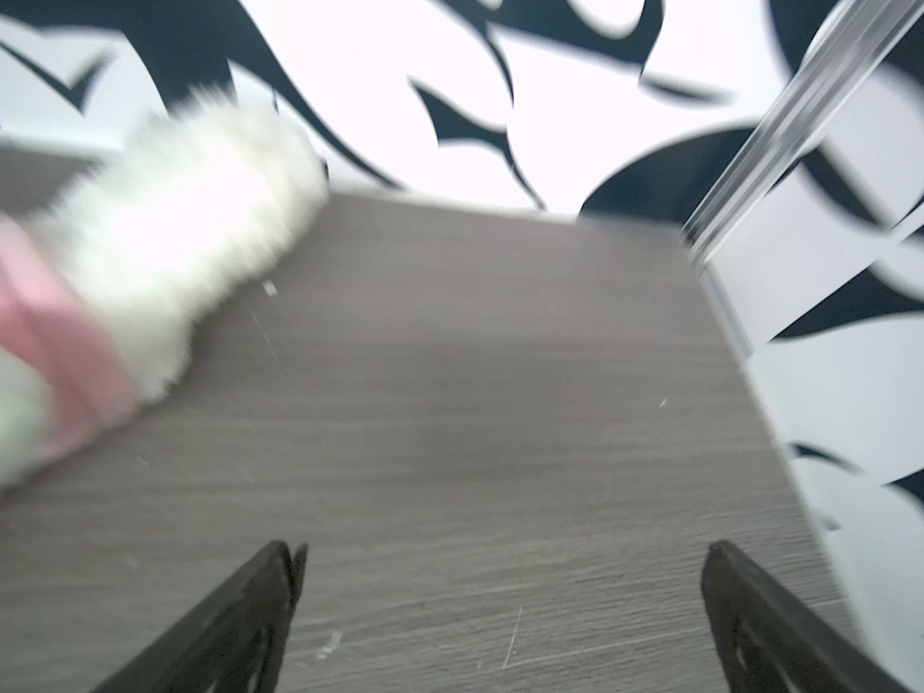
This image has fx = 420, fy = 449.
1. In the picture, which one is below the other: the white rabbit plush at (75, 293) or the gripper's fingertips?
The gripper's fingertips appear below the white rabbit plush at (75, 293) in the picture.
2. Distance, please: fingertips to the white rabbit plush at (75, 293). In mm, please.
The white rabbit plush at (75, 293) sits 201 mm from the gripper's fingertips.
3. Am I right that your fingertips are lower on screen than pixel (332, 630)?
No.
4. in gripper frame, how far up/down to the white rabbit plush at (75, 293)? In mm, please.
The gripper's vertical error to the white rabbit plush at (75, 293), expressed in its own frame, is 22 mm up.
